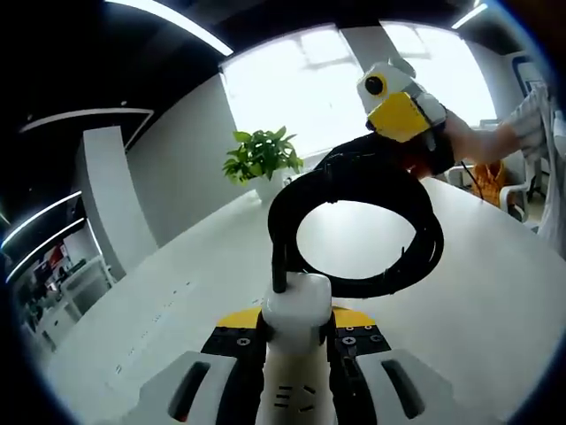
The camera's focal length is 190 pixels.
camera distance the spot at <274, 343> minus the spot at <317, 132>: -1.925m
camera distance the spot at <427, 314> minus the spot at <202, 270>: -0.243m
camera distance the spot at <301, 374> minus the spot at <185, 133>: -1.984m
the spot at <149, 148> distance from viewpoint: 2.192m
